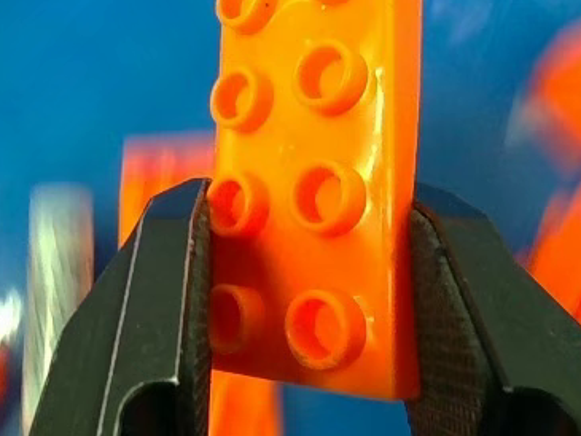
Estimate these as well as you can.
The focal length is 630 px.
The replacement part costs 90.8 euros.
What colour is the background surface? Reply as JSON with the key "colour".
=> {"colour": "blue"}
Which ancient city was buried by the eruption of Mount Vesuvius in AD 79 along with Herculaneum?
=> The city of Pompeii was buried by the eruption.
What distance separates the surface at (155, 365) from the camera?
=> 2.4 in
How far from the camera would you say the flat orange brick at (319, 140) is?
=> 3.5 in
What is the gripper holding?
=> An orange toy building brick
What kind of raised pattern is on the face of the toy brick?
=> It has two rows of round, hollow studs.
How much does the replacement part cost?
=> 90.8 euros
